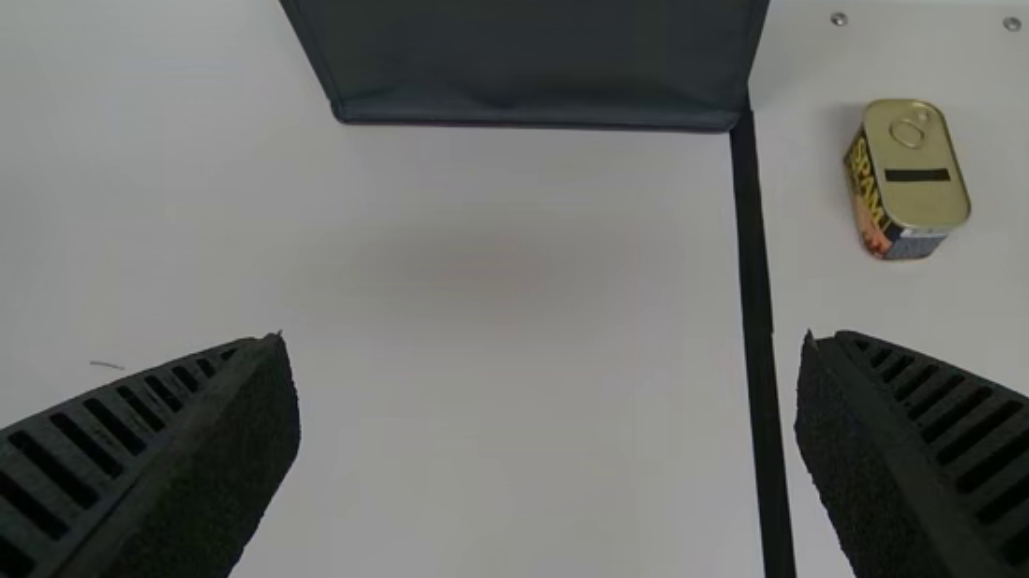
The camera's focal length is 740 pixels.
At full length, the small gold-lidded rectangular tin measures close to 10.6 centimetres.
The small gold-lidded rectangular tin sits 46.8 centimetres from the camera.
